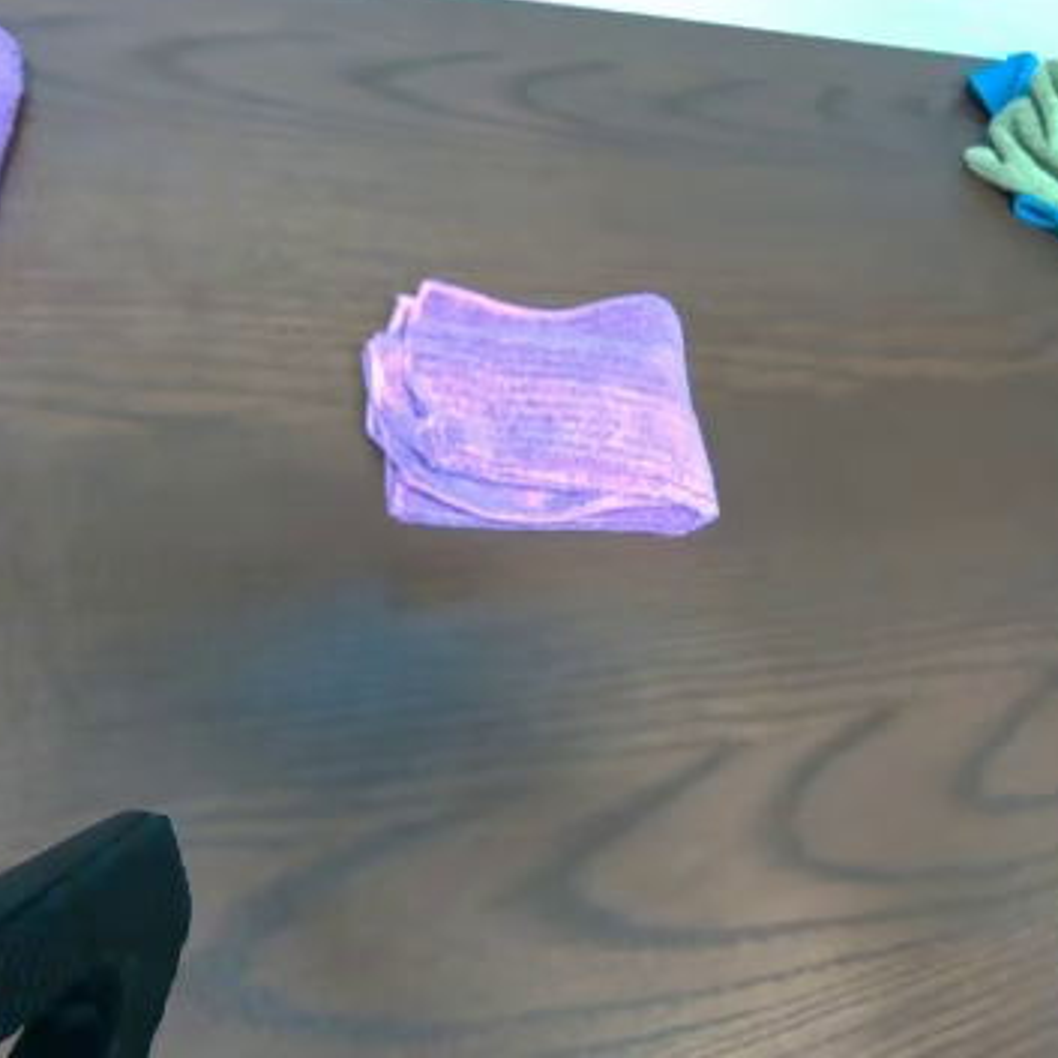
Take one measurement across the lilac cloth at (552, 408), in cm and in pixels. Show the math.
Actual size: about 14.1 cm
Opposite edges: (371, 401), (694, 414)
Size in the image = sqrt((694 - 371)^2 + (414 - 401)^2) = 323 px
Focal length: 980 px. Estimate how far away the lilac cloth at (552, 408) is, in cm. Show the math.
Distance = focal length * actual size / size in the image = 980 * 14.1 / 323 = 42.8 cm
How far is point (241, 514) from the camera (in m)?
0.39
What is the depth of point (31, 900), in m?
0.07
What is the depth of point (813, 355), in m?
0.55
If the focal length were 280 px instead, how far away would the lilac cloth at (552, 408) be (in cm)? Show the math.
Distance = focal length * actual size / size in the image = 280 * 14.1 / 323 = 12.2 cm
